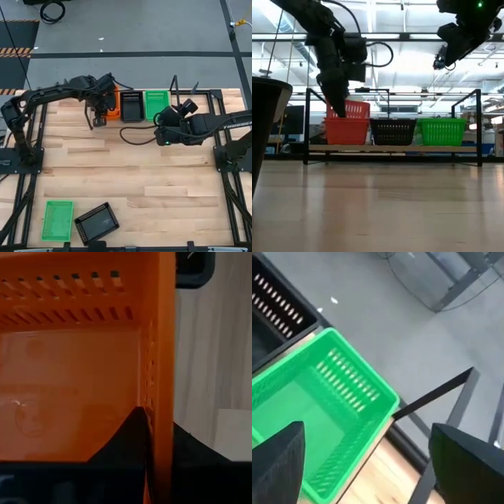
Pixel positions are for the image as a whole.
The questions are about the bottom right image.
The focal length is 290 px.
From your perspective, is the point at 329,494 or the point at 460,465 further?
the point at 329,494

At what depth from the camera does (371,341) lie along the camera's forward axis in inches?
75.52

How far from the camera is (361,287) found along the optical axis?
2.154 meters

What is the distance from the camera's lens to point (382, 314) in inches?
85.12

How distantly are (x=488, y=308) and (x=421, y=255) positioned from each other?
40.17 inches

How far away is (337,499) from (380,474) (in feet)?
0.344

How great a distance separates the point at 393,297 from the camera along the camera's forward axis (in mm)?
2367

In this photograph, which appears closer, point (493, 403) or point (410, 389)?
point (410, 389)

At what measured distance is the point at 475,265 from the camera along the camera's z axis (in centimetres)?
237.5

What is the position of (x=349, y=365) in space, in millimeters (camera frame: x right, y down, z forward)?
(-33, -14, 334)

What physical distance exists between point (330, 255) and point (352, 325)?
63.5 centimetres

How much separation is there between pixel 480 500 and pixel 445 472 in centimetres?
1.9

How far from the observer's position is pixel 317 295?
5.932 ft

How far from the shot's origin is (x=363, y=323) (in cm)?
195.8

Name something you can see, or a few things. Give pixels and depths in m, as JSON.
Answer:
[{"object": "green basket", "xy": [318, 416], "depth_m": 0.336}]

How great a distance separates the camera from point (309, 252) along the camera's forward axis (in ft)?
6.516

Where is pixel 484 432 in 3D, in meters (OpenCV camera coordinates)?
(0.764, 0.400, 2.238)

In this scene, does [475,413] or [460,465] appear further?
[475,413]
